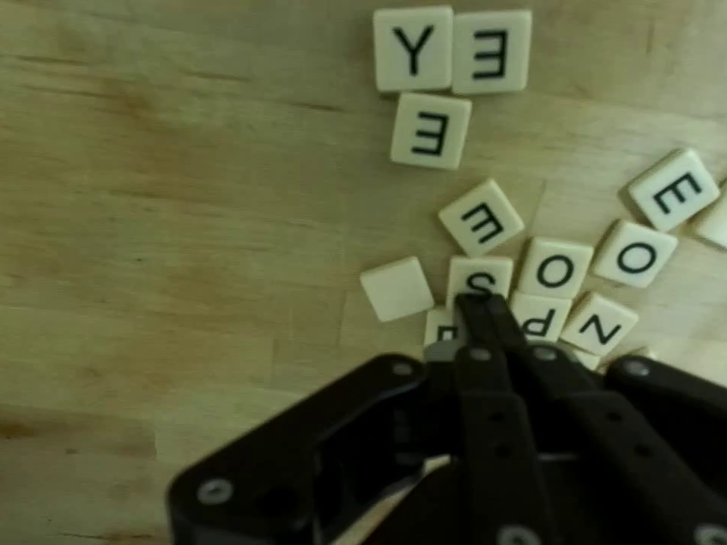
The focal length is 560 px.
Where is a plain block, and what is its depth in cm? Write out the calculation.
Pixel: (394, 282)
Edges: (369, 299), (425, 280)
Span in the image = √((425 − 369)² + (299 − 280)²) = 59 px
Physical span ≈ 1.8 cm
Distance = focal length × physical span / span in the image = 560 × 1.8 / 59 = 17.1 cm
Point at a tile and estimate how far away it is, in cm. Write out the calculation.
Pixel: (431, 116)
Edges: (394, 125), (466, 136)
Span in the image = √((466 − 394)² + (136 − 125)²) = 73 px
Physical span ≈ 1.9 cm
Distance = focal length × physical span / span in the image = 560 × 1.9 / 73 = 14.6 cm
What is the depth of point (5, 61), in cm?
14.0
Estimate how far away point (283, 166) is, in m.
0.155
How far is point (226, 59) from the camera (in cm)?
14.0
